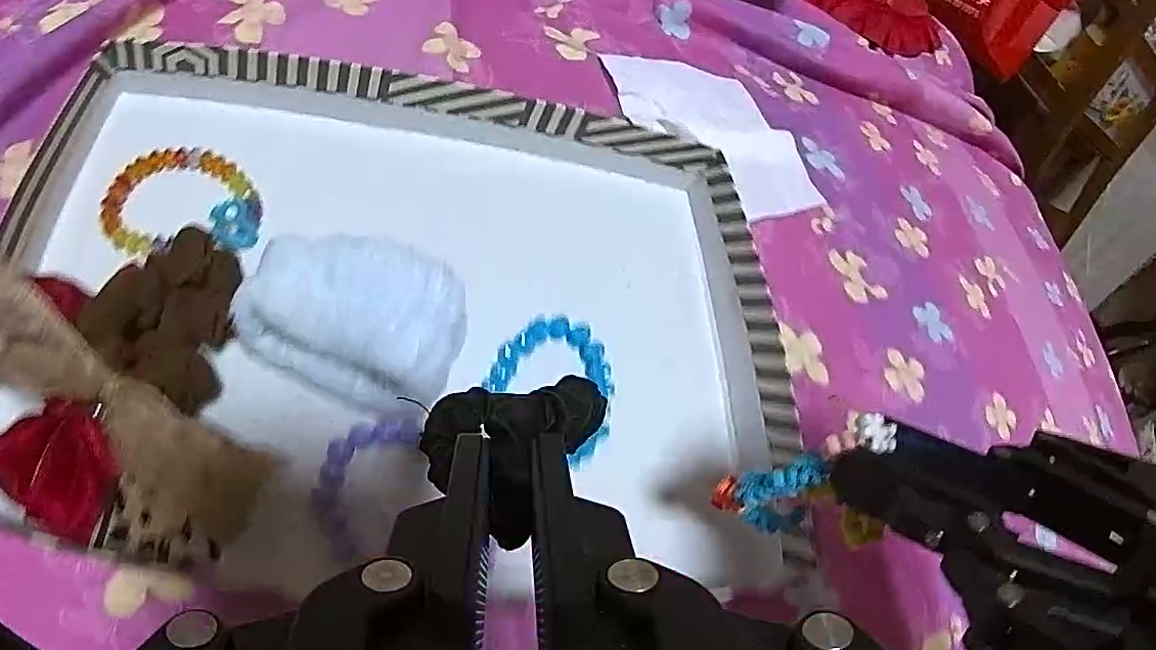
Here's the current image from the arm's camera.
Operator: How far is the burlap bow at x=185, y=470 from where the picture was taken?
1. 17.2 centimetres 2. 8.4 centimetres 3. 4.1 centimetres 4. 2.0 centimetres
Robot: 1.
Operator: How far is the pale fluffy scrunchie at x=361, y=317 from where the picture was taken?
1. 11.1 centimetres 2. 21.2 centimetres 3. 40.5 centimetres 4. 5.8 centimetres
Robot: 2.
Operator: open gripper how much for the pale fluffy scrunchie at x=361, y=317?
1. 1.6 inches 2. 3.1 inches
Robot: 2.
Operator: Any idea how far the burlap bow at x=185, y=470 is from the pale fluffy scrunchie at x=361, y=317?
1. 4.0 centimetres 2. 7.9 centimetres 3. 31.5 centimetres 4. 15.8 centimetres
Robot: 2.
